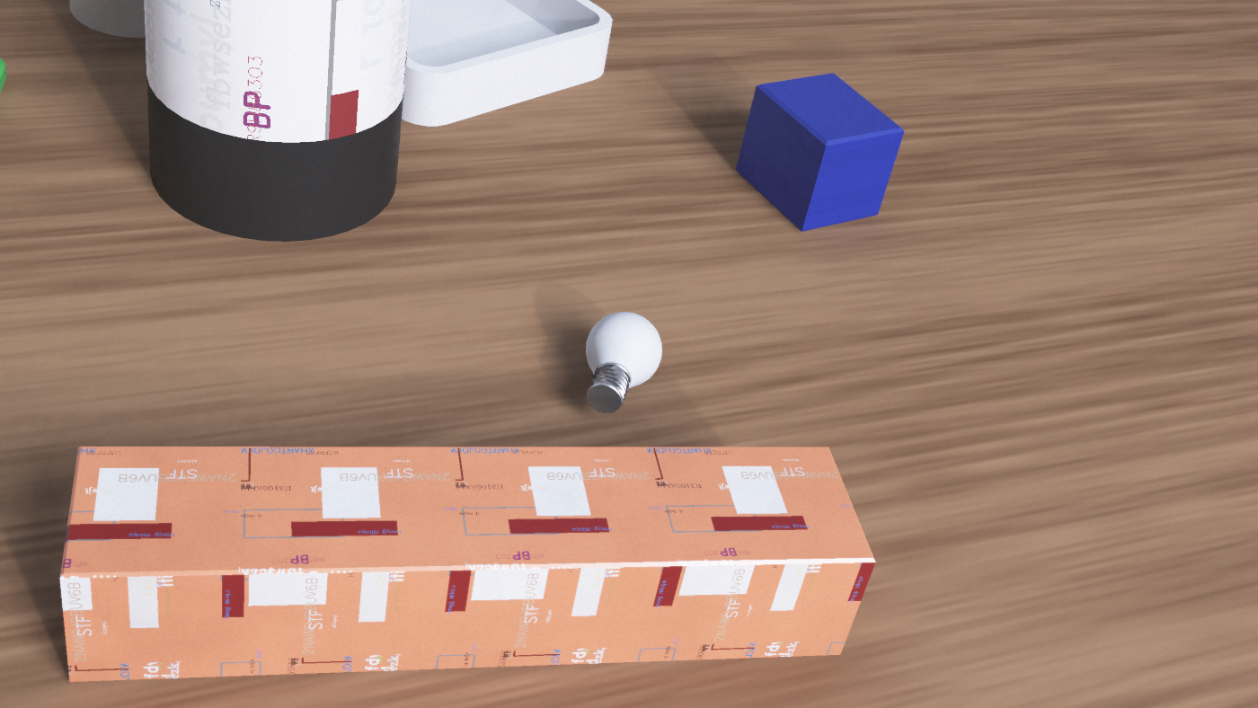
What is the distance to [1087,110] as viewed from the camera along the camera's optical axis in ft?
2.332

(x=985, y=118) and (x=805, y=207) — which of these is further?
(x=985, y=118)

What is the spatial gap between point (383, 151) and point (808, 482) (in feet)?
0.682

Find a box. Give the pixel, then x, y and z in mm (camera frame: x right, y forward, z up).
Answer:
[452,558], at (-43, 370, -50)

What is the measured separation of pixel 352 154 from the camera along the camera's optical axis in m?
0.516

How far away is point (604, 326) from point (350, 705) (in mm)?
154

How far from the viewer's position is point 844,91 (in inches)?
23.39

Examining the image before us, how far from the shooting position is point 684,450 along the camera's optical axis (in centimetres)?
41.5

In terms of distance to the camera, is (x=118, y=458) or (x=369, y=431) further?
(x=369, y=431)

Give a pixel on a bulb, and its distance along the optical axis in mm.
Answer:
[620,358], 474 mm

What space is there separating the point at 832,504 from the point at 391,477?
4.64 inches

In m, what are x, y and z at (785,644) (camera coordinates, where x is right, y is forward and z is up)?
(0.042, 0.410, -0.079)

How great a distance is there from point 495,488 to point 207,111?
18.5cm

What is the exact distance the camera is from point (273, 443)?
1.464 feet

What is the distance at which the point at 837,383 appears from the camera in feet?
1.687

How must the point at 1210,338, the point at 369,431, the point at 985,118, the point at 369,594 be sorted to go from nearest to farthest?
the point at 369,594, the point at 369,431, the point at 1210,338, the point at 985,118

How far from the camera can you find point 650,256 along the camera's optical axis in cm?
55.5

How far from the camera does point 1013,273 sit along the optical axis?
23.13 inches

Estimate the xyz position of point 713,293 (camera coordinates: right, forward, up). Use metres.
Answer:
(0.030, 0.543, 0.022)
